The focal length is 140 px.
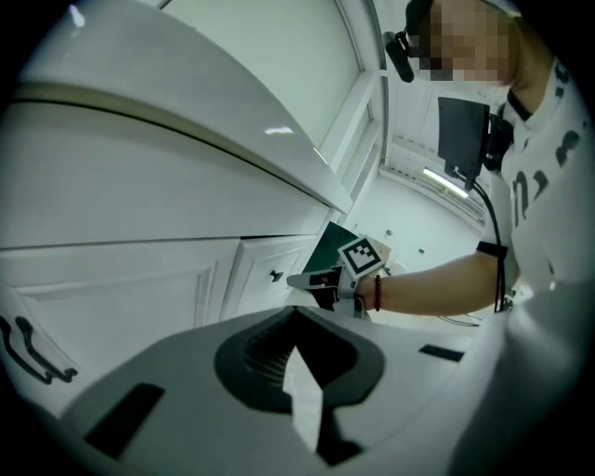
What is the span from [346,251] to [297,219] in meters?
0.115

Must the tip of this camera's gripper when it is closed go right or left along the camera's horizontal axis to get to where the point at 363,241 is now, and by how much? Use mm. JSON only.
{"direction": "right", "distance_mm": 112}

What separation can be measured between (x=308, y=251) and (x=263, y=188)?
1.048ft

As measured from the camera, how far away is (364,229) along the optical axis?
3808 mm

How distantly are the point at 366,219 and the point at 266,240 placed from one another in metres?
4.111

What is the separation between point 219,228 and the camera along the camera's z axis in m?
0.147

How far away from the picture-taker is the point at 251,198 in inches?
6.39

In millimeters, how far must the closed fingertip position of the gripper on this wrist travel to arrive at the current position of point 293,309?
14

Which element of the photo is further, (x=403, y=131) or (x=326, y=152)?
(x=403, y=131)

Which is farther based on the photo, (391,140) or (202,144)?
(391,140)

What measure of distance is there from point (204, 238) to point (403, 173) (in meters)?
4.783

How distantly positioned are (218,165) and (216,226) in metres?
0.065

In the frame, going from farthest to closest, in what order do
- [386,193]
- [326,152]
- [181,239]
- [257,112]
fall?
[386,193], [326,152], [181,239], [257,112]

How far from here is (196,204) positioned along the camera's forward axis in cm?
11.2

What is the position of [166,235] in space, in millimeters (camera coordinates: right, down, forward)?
(-118, -2, 100)

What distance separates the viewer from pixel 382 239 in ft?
12.086

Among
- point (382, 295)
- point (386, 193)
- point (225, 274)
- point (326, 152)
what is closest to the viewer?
point (225, 274)

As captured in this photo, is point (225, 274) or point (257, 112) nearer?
point (257, 112)

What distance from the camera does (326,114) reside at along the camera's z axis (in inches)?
42.16

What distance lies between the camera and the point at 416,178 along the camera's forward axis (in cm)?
307.0

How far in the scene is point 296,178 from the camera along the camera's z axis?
15.0 cm

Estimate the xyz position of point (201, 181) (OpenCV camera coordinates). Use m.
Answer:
(-0.084, -0.050, 0.104)

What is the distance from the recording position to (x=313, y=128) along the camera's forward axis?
1.059m

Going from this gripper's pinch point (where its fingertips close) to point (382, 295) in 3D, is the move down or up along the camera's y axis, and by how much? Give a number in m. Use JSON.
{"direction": "down", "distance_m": 0.048}

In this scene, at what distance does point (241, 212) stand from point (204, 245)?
2.26 inches

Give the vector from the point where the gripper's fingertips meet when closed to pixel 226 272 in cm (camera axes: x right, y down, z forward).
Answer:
(-11.3, -0.2, 8.2)

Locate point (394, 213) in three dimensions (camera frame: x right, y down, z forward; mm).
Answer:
(2757, -713, 3498)
